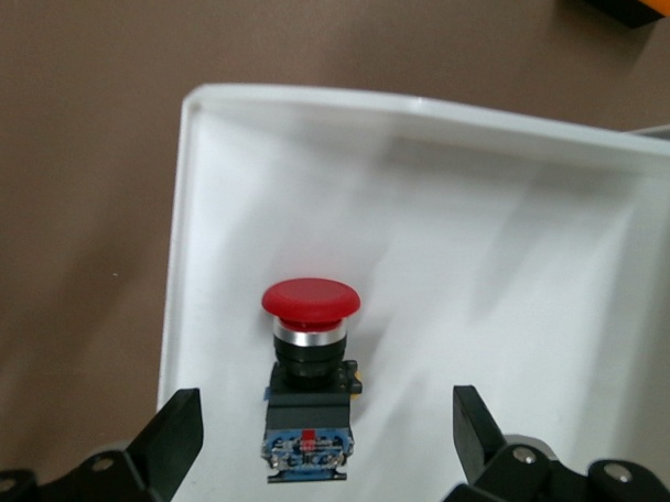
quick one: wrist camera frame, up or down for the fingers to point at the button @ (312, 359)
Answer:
Up, as the camera sees it.
